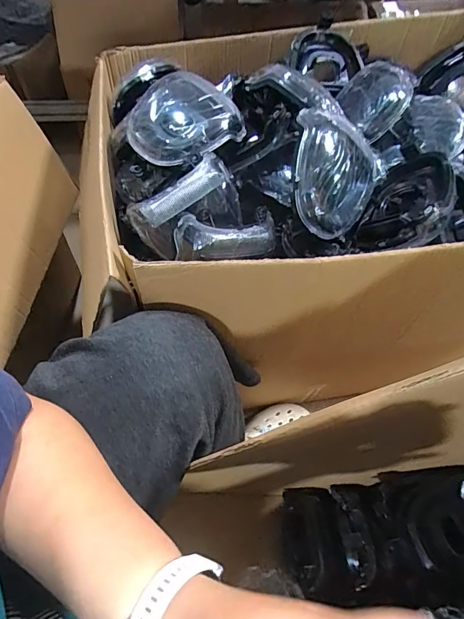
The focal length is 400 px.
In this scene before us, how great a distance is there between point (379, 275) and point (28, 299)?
0.496m

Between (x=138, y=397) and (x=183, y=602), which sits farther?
(x=138, y=397)

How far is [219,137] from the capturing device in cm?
50.8

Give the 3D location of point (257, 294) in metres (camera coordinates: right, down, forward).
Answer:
(0.026, -0.016, 0.449)

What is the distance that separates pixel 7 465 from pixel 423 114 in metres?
0.610

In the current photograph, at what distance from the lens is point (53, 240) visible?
2.158ft

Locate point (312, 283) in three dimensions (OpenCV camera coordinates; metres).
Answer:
(0.084, -0.027, 0.442)

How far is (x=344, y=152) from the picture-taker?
1.550ft

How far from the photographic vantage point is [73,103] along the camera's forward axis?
109.8 centimetres

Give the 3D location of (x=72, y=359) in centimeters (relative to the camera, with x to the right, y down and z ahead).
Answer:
(-16.5, 5.2, 39.9)

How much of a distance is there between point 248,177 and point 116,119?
0.214 metres

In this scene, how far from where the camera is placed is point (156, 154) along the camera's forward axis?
50.2 centimetres

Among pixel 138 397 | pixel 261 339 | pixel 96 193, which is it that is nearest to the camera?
pixel 138 397

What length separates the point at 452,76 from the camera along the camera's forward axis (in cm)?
60.5

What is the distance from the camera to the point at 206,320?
0.486m

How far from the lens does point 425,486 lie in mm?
515

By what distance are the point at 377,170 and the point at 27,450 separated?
50.2cm

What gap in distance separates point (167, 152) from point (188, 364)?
10.74 inches

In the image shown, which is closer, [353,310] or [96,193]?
[353,310]

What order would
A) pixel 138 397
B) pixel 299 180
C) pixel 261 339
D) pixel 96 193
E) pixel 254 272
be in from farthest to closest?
1. pixel 96 193
2. pixel 261 339
3. pixel 299 180
4. pixel 254 272
5. pixel 138 397

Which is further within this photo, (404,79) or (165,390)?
(404,79)

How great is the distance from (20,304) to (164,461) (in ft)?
1.204

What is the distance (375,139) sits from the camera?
0.563 meters
